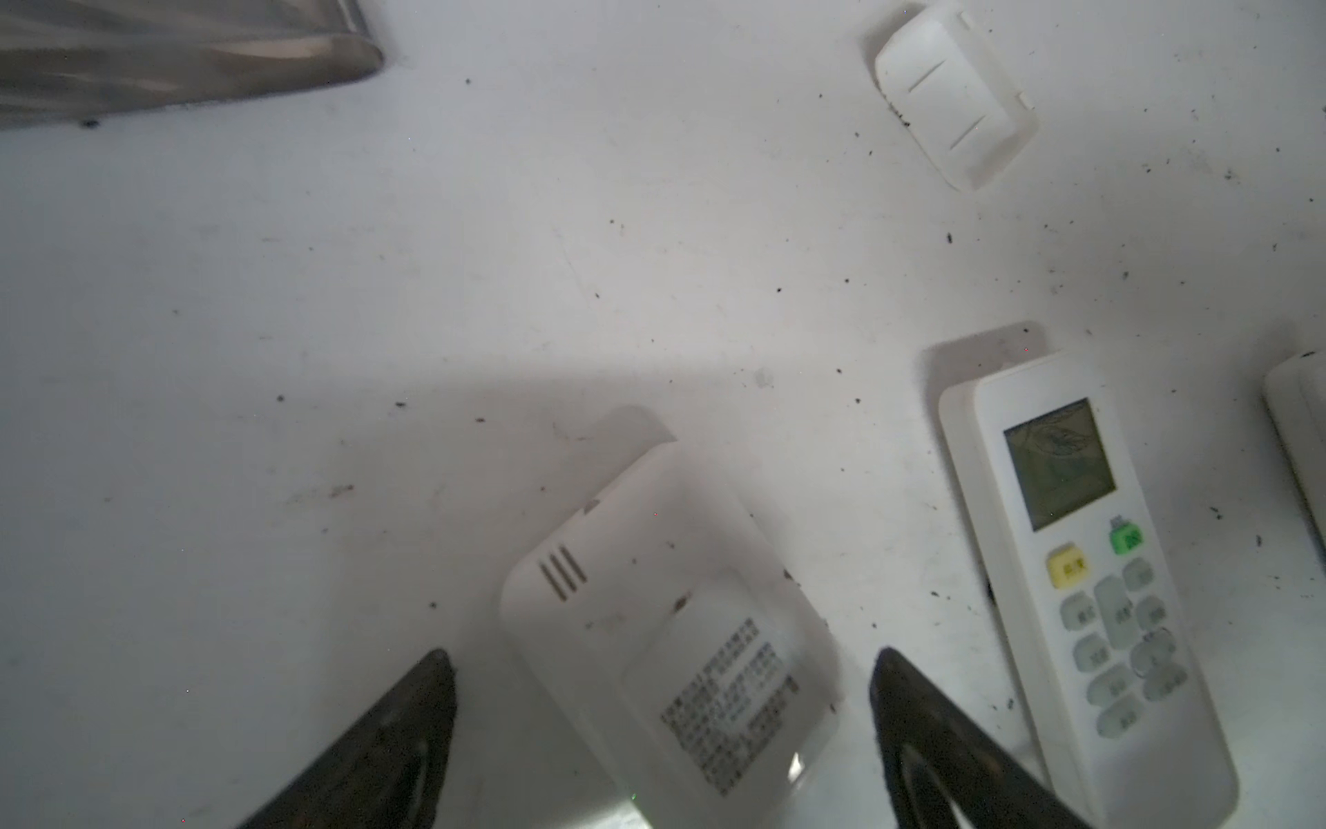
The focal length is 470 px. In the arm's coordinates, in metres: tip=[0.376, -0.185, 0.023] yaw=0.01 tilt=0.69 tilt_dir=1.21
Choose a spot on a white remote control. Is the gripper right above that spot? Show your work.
White remote control: at (1135, 752)
Going straight down, the gripper lands at: (656, 674)
Gap right in the image ~ 0.133 m
Gap up in the image ~ -0.031 m
Image right, in the arm's axes = (cos(yaw), sin(yaw)) = (cos(0.01), sin(0.01)) = (1.000, 0.010)
Image up, in the arm's axes = (-sin(yaw), cos(yaw)) = (-0.010, 1.000)
Move = gap right * image right + gap up * image up = 0.133 * (1.000, 0.010) + (-0.031) * (-0.010, 1.000) = (0.133, -0.030) m
Target = tip + move = (0.376, -0.185) + (0.133, -0.030) = (0.509, -0.215) m
Length of the move = sqrt(0.133**2 + (-0.030)**2) = 0.136 m
Lined up (within 0.02 m)? 0.136 >= 0.02, so no
